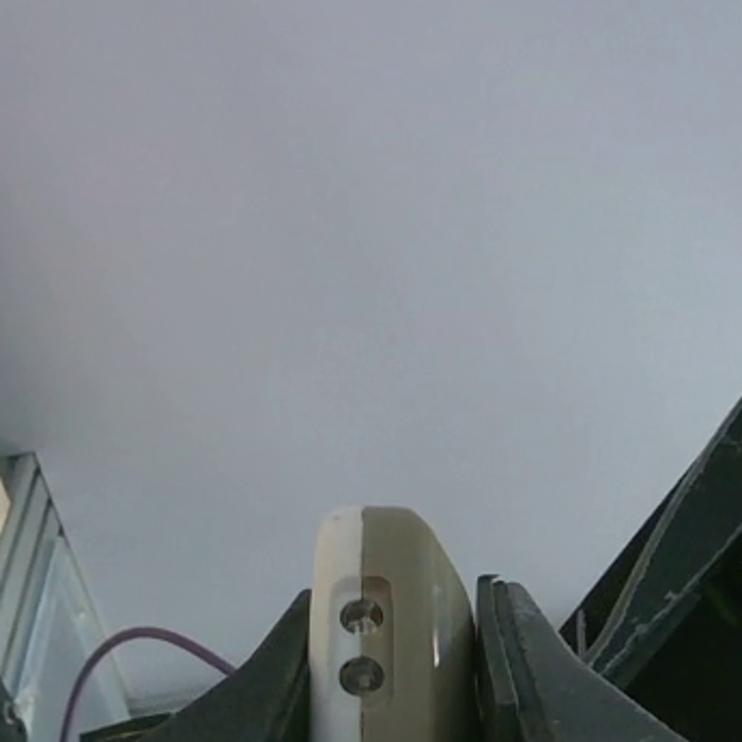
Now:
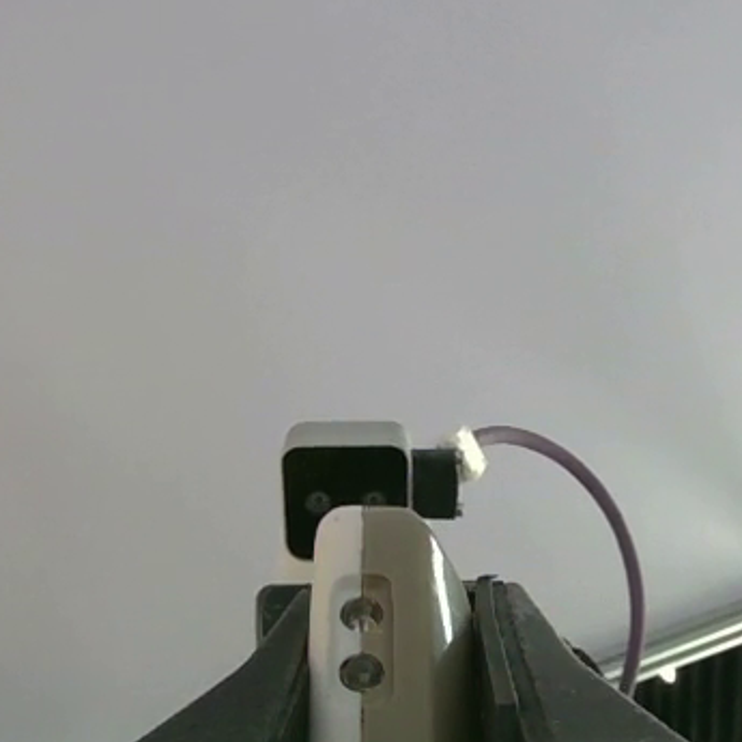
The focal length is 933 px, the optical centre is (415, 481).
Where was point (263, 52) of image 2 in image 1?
out of view
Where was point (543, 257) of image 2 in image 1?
out of view
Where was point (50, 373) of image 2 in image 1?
[289, 221]
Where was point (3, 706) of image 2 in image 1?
[192, 545]
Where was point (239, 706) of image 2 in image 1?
on the gripper
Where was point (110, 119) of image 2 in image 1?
out of view
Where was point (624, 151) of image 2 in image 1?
out of view
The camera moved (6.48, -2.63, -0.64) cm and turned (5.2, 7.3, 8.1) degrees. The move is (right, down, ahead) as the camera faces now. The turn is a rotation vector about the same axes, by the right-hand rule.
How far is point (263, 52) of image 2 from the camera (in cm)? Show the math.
Same point in image 1: out of view, so can't triangulate
Estimated depth ≈ 60.0 cm
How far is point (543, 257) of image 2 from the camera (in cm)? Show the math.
Same point in image 1: out of view, so can't triangulate
Estimated depth ≈ 73.4 cm
